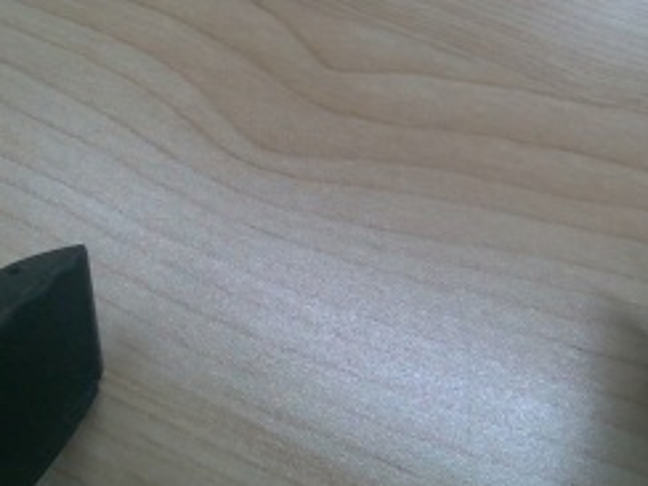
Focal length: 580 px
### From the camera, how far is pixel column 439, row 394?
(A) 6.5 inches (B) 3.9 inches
B

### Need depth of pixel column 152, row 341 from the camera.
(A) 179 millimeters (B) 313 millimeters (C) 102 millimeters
C

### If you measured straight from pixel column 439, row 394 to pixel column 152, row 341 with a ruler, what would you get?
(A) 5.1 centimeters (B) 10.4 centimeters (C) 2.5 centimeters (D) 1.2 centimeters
A

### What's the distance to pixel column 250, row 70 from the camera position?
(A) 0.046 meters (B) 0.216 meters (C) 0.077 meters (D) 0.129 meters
D

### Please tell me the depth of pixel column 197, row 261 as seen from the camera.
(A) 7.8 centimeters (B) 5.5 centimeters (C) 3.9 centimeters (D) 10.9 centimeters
D

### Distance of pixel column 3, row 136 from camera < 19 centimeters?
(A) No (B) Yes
B

